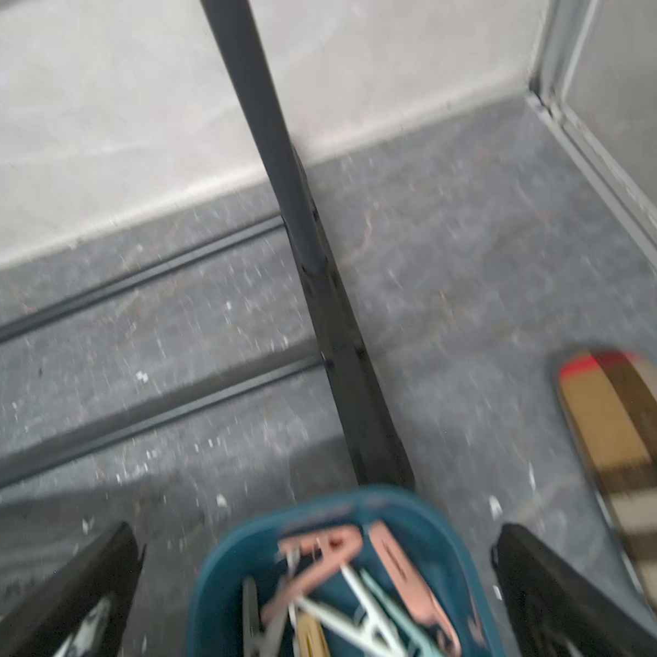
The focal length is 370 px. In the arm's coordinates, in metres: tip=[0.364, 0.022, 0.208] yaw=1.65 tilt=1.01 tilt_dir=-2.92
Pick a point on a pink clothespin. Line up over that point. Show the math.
Pink clothespin: at (420, 610)
Going straight down, the gripper lands at: (384, 552)
Gap right in the image ~ 0.022 m
Gap up in the image ~ -0.012 m
Image right, in the arm's axes = (cos(yaw), sin(yaw)) = (cos(1.65), sin(1.65)) = (-0.079, 0.997)
Image up, in the arm's axes = (-sin(yaw), cos(yaw)) = (-0.997, -0.079)
Move = gap right * image right + gap up * image up = 0.022 * (-0.079, 0.997) + (-0.012) * (-0.997, -0.079) = (0.010, 0.023) m
Goal = tip + move = (0.364, 0.022) + (0.010, 0.023) = (0.374, 0.045) m
Distance to move = sqrt(0.010**2 + 0.023**2) = 0.025 m
Lined up before the move (within 0.02 m)? 0.025 >= 0.02, so no
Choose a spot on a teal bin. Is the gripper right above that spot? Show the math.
Teal bin: at (245, 555)
Going straight down, the gripper lands at: (384, 552)
Gap right in the image ~ -0.082 m
Gap up in the image ~ -0.004 m
Image right, in the arm's axes = (cos(yaw), sin(yaw)) = (cos(1.65), sin(1.65)) = (-0.079, 0.997)
Image up, in the arm's axes = (-sin(yaw), cos(yaw)) = (-0.997, -0.079)
Move = gap right * image right + gap up * image up = -0.082 * (-0.079, 0.997) + (-0.004) * (-0.997, -0.079) = (0.010, -0.081) m
Goal = tip + move = (0.364, 0.022) + (0.010, -0.081) = (0.374, -0.059) m
Distance to move = sqrt(0.010**2 + (-0.081)**2) = 0.082 m
Lined up (within 0.02 m)? 0.082 >= 0.02, so no
